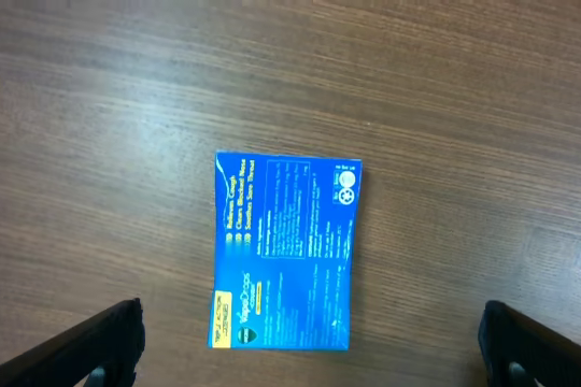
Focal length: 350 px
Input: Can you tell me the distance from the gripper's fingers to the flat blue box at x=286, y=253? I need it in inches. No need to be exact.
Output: approx. 4 in
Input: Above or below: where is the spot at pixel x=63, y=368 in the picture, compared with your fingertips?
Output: below
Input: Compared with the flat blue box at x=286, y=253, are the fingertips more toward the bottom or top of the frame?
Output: bottom
